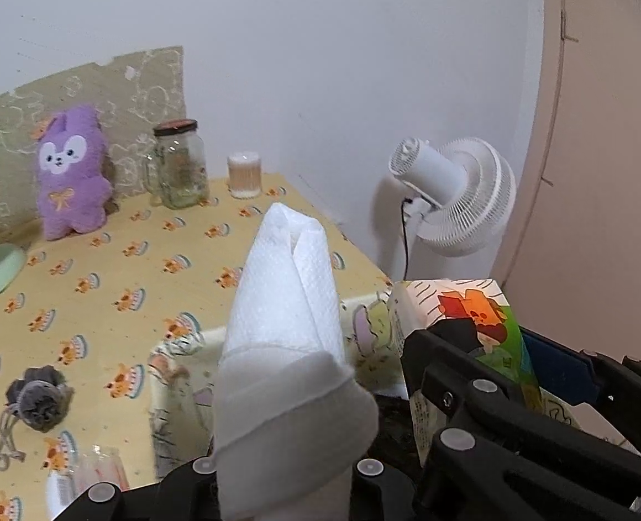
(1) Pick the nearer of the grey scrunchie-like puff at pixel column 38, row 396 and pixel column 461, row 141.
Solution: grey scrunchie-like puff at pixel column 38, row 396
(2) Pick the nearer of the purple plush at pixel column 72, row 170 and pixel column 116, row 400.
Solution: pixel column 116, row 400
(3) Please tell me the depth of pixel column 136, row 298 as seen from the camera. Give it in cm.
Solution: 32.9
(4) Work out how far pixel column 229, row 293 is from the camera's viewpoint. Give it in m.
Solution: 0.344
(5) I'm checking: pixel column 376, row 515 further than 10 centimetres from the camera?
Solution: No
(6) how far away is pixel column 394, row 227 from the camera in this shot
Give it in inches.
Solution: 36.8
